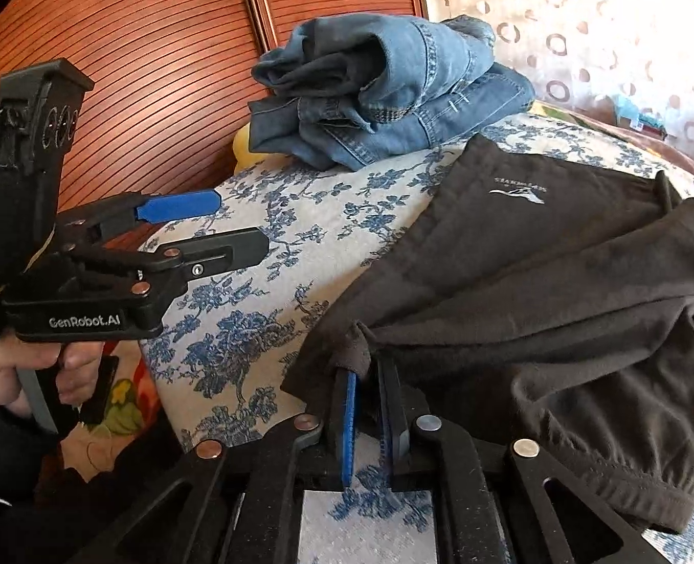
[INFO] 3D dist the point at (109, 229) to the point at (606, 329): 25.8 centimeters.
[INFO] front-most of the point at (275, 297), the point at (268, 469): The point at (268, 469).
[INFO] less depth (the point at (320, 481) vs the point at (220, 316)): The point at (320, 481).
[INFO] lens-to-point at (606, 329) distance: 10.1 centimeters.
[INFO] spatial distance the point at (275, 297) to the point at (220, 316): 3.8 centimeters.
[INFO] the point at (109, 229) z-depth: 14.7 centimeters.
